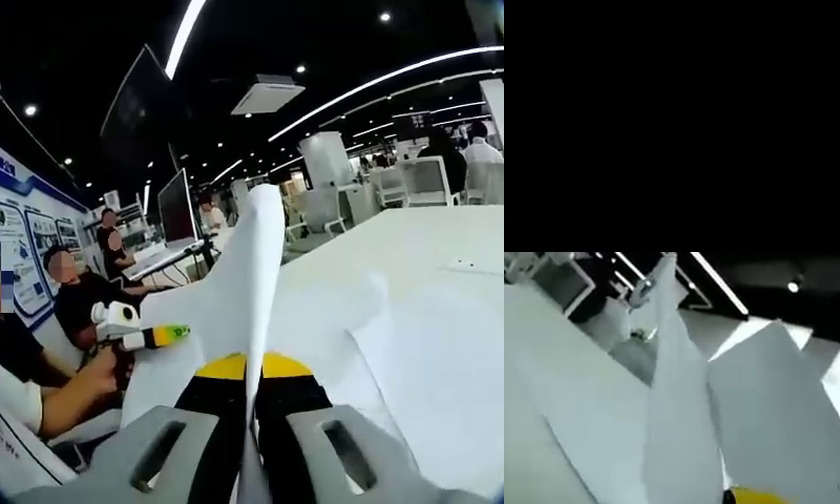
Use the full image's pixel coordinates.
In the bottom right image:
distance from camera to point column 680, row 286:
19.6 feet.
camera depth of point column 584, row 466:
0.7 feet.
point column 564, row 313 camera depth:
6.0 feet.
point column 692, row 295 depth from viewpoint:
20.7 feet.
point column 533, row 372 distance to camera:
1.0 feet.
nearer of point column 554, row 317 and point column 704, row 347:
Point column 554, row 317.
